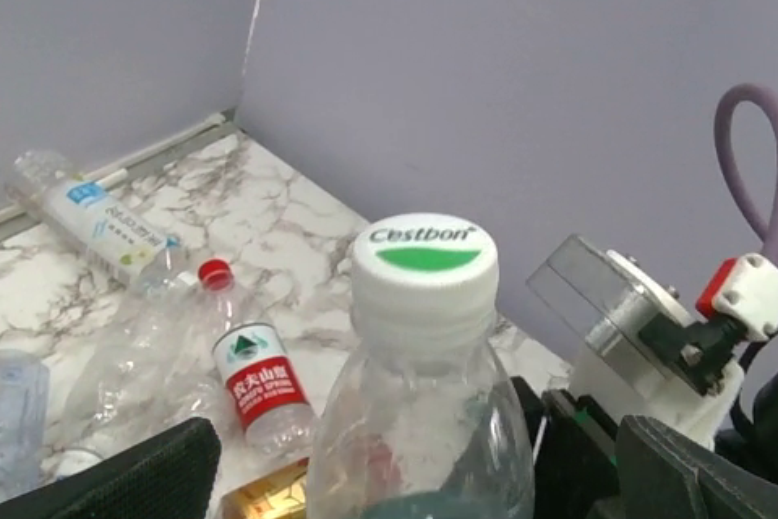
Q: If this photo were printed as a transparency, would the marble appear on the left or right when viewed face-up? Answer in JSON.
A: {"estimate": "left"}
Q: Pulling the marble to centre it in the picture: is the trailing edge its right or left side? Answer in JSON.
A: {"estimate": "left"}
